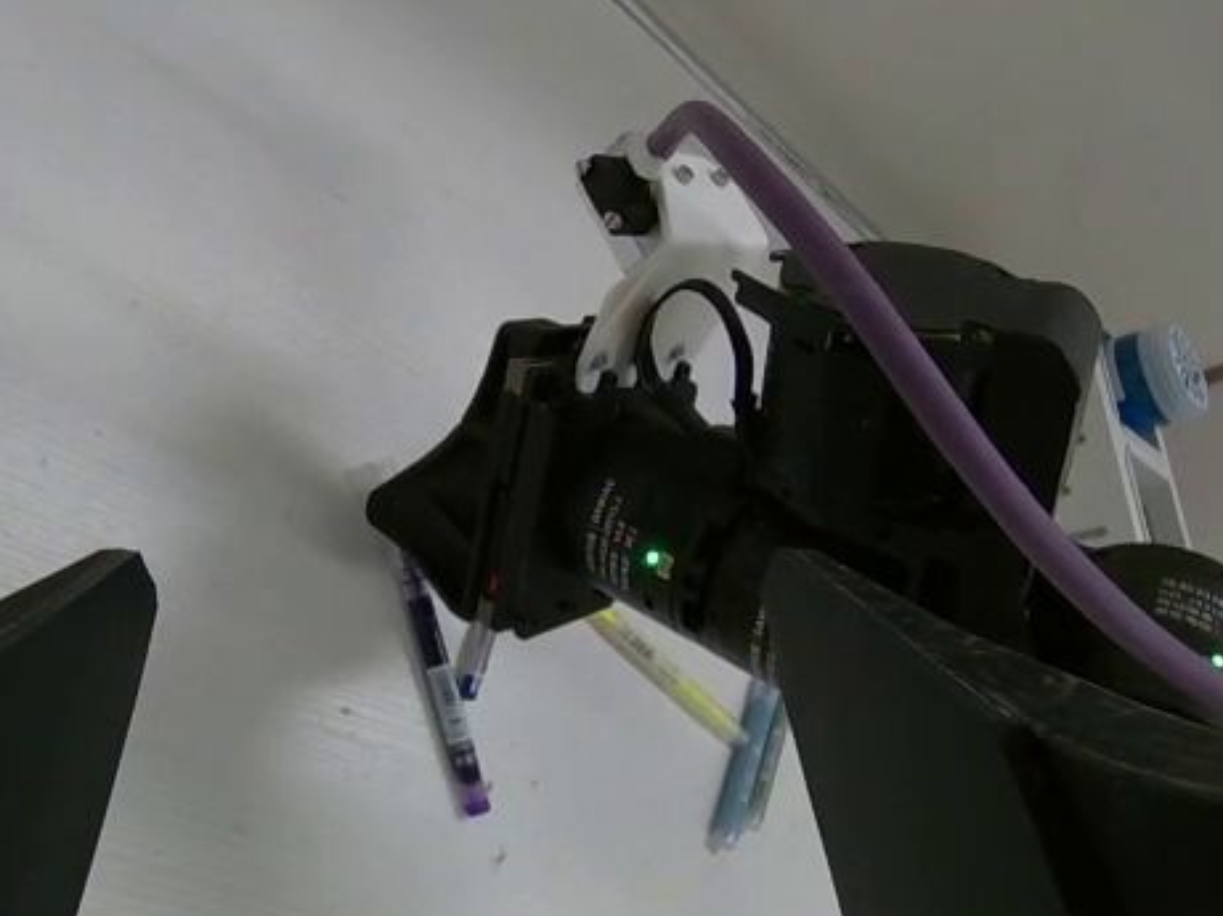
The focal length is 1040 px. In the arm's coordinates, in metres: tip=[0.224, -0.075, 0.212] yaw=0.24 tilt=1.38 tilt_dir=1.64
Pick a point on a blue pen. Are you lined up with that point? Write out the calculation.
Blue pen: at (733, 813)
Going straight down, the gripper lands at: (4, 745)
Offset right in the image ~ 0.326 m
Offset up in the image ~ -0.001 m
Image right, in the arm's axes = (cos(yaw), sin(yaw)) = (cos(0.24), sin(0.24)) = (0.971, 0.238)
Image up, in the arm's axes = (-sin(yaw), cos(yaw)) = (-0.238, 0.971)
Move = offset right * image right + offset up * image up = 0.326 * (0.971, 0.238) + (-0.001) * (-0.238, 0.971) = (0.317, 0.077) m
New position = tip + move = (0.224, -0.075) + (0.317, 0.077) = (0.541, 0.002) m
Length of the move = sqrt(0.317**2 + 0.077**2) = 0.326 m
Lined up (within 0.02 m)? 0.326 >= 0.02, so no
